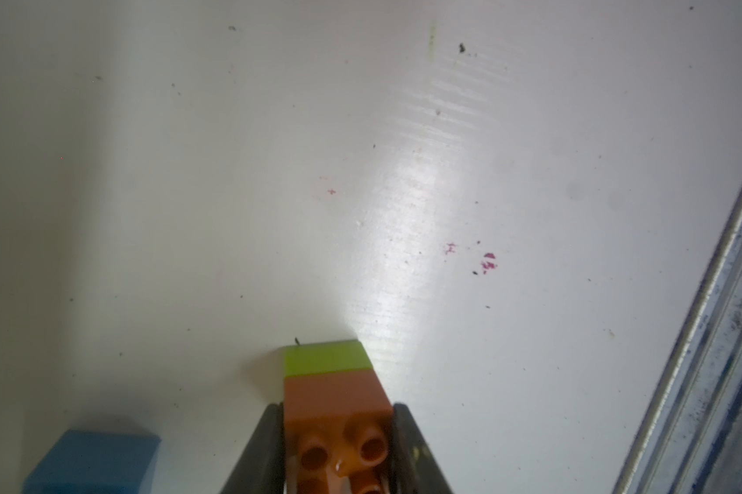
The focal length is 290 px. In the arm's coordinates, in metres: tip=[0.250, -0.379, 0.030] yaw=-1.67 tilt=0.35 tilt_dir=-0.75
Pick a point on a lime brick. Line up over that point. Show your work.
Lime brick: pixel (325, 363)
Going straight down, the gripper lands at: (337, 419)
Offset right in the image ≈ -0.002 m
Offset up in the image ≈ 0.014 m
Image right, in the arm's axes = (cos(yaw), sin(yaw)) = (cos(-1.67), sin(-1.67)) = (-0.099, -0.995)
Image up, in the arm's axes = (-sin(yaw), cos(yaw)) = (0.995, -0.099)
Move = offset right × image right + offset up × image up = -0.002 × (-0.099, -0.995) + 0.014 × (0.995, -0.099) = (0.014, 0.001) m
Goal = tip + move = (0.250, -0.379) + (0.014, 0.001) = (0.264, -0.378) m
Distance to move = √(0.014² + 0.001²) = 0.014 m
Lined up before the move (within 0.02 m)? 0.014 < 0.02, so yes
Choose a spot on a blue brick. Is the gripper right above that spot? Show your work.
Blue brick: pixel (90, 470)
Going straight down, the gripper lands at: (337, 419)
Offset right in the image ≈ -0.077 m
Offset up in the image ≈ -0.012 m
Image right, in the arm's axes = (cos(yaw), sin(yaw)) = (cos(-1.67), sin(-1.67)) = (-0.099, -0.995)
Image up, in the arm's axes = (-sin(yaw), cos(yaw)) = (0.995, -0.099)
Move = offset right × image right + offset up × image up = -0.077 × (-0.099, -0.995) + (-0.012) × (0.995, -0.099) = (-0.004, 0.078) m
Goal = tip + move = (0.250, -0.379) + (-0.004, 0.078) = (0.246, -0.301) m
Distance to move = √((-0.004)² + 0.078²) = 0.078 m
Lined up (within 0.02 m)? 0.078 ≥ 0.02, so no
